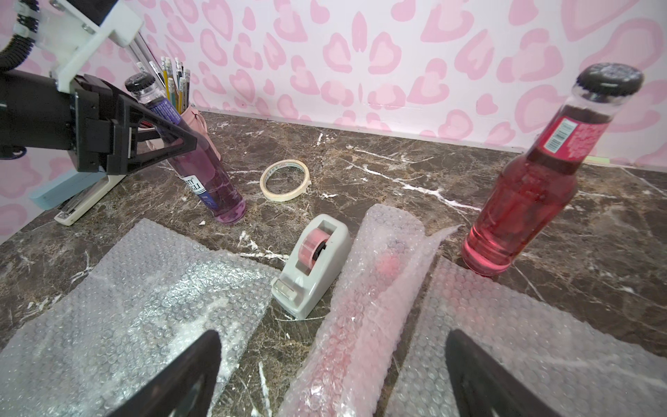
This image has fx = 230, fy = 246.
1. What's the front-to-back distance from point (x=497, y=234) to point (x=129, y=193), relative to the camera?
Approx. 240mm
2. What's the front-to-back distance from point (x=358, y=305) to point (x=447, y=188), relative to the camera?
Approx. 147mm
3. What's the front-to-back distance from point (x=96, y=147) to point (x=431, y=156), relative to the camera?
Approx. 218mm
